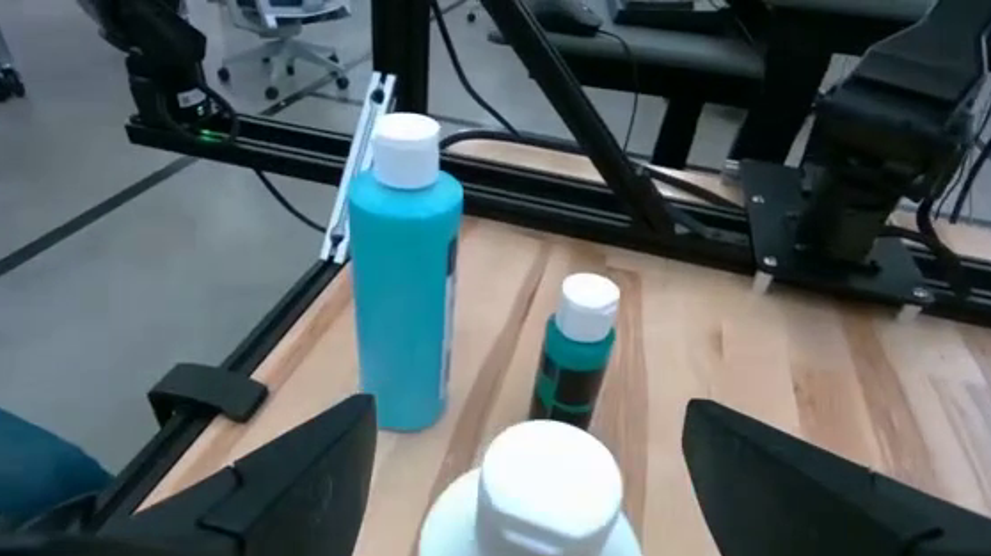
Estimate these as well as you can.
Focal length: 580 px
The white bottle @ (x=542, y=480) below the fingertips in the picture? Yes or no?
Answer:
yes
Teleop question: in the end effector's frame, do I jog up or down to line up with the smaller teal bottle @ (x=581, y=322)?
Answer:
down
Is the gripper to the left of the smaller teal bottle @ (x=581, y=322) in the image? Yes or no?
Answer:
yes
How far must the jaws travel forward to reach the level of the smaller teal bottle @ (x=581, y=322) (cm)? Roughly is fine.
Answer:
15cm
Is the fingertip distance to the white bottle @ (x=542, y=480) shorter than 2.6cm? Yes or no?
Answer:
yes
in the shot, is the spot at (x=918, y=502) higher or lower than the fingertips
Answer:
lower
